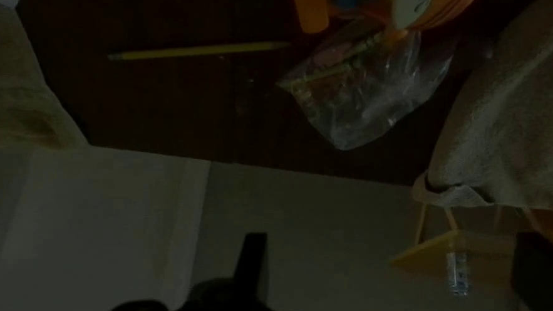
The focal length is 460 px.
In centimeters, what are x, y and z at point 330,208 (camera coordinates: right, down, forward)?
(21.4, 21.0, 180.1)

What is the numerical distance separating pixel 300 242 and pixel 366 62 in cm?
141.6

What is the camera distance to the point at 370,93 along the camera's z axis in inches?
15.21

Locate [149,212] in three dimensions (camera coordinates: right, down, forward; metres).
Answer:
(-0.501, 0.228, 1.854)

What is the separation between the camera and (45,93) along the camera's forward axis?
515 millimetres

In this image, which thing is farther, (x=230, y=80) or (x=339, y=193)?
(x=339, y=193)

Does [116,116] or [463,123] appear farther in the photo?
[116,116]

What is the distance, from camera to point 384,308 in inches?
64.12

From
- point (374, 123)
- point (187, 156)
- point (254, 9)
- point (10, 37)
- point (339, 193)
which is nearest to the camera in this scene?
point (254, 9)

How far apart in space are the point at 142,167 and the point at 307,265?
0.794m

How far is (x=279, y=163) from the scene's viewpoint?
24.90 inches

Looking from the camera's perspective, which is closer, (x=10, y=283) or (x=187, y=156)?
(x=187, y=156)

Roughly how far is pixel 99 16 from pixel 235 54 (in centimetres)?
11.5

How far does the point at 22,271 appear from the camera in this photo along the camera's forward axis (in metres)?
1.816

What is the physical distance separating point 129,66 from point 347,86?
21.4 cm

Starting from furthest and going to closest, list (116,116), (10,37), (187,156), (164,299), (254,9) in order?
(164,299), (187,156), (116,116), (10,37), (254,9)

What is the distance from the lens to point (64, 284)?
177.6 cm

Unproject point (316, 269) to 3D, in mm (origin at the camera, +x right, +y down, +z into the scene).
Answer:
(151, 428, 1695)

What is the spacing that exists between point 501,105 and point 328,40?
179 mm

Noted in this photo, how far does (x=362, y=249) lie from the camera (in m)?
1.721

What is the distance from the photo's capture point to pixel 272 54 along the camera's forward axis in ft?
1.372

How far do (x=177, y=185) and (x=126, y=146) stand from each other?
127.7cm

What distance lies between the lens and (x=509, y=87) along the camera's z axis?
39.2 centimetres
